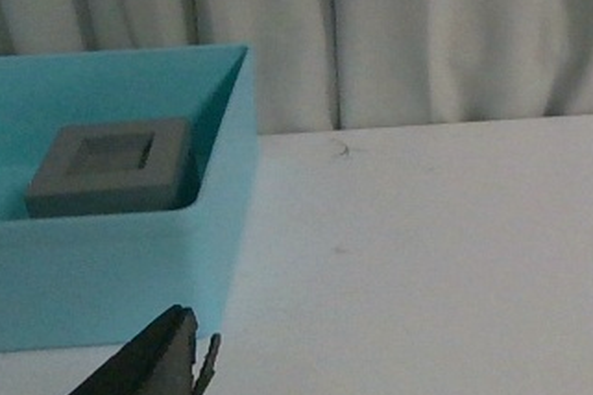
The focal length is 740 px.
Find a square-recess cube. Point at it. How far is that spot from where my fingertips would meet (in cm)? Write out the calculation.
Where the fingertips would meet: at (463, 312), depth ≈ 10.0 cm
Square-recess cube: at (102, 167), depth ≈ 47.8 cm
Ahead = object depth - fingertip depth = 47.8 - 10.0 = 37.8 cm
Right of the fingertips ≈ -20.5 cm
Down from the fingertips ≈ -1.0 cm
Straight-line distance = √(ahead² + right² + down²) = √(37.8² + (-20.5)² + (-1.0)²) = 43.0 cm
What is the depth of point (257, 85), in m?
0.65
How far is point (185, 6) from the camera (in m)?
0.61
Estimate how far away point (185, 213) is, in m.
0.40
